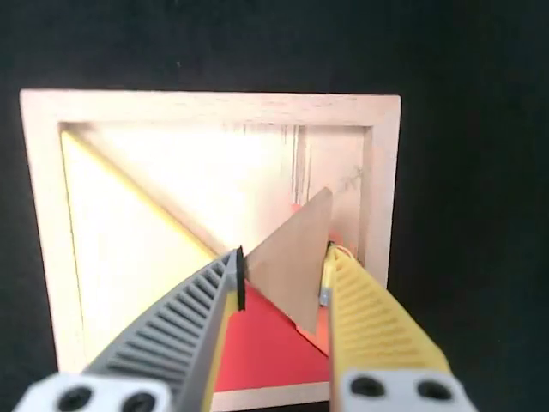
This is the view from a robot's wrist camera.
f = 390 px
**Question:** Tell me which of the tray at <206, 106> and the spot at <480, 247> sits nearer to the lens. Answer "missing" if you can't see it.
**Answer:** the tray at <206, 106>

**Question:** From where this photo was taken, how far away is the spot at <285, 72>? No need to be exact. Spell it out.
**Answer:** one hundred thirty-one millimetres

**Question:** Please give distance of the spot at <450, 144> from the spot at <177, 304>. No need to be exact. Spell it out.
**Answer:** one hundred ten millimetres

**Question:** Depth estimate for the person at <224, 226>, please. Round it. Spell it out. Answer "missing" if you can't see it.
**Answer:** missing

